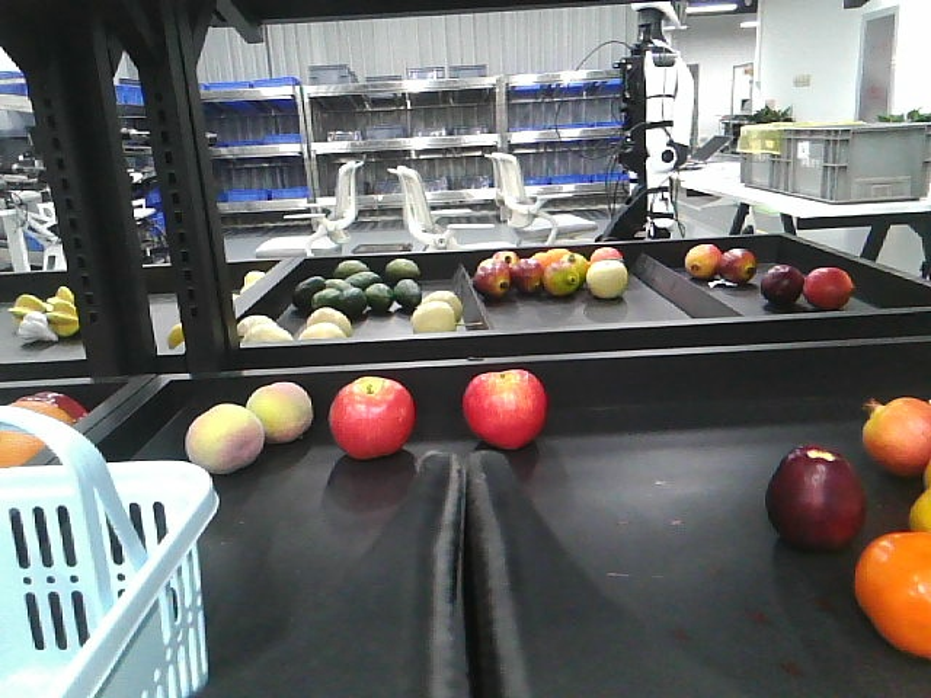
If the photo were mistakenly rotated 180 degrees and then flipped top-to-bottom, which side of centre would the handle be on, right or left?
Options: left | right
right
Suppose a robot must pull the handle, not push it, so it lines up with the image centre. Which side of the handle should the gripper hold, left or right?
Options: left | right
right
